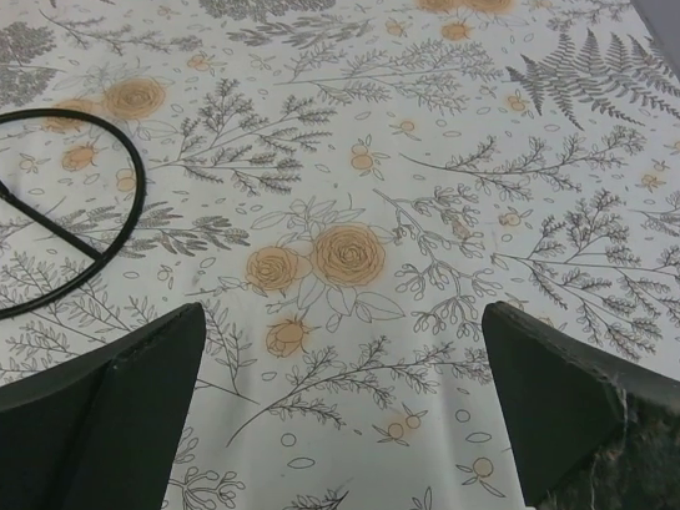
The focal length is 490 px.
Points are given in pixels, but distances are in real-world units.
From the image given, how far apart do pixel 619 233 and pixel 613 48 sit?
17.1cm

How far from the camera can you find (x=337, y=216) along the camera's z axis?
277 mm

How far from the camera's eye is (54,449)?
0.246 feet

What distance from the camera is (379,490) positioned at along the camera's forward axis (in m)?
0.206

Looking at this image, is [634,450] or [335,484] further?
[335,484]

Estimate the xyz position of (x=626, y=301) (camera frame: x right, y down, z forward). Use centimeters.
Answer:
(15.1, 2.4, 25.3)

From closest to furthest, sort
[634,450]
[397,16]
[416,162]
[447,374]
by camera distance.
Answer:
[634,450]
[447,374]
[416,162]
[397,16]

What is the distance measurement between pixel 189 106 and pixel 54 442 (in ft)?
0.916

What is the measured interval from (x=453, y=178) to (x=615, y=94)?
5.73 inches

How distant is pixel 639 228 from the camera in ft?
0.908

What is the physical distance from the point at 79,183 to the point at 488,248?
23.8cm

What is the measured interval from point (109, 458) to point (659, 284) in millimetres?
273

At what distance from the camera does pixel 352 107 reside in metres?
0.321

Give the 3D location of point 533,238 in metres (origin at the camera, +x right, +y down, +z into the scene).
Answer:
(0.108, -0.009, 0.272)

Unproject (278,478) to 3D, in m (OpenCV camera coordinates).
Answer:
(-0.026, 0.095, 0.208)

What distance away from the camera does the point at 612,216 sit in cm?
28.0

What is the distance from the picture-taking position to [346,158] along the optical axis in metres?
0.298

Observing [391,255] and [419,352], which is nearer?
[419,352]

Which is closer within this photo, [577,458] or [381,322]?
[577,458]

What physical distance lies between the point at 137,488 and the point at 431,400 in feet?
0.492

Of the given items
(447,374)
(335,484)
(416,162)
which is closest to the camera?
(335,484)

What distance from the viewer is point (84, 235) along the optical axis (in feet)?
0.878

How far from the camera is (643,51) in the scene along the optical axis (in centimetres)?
35.7
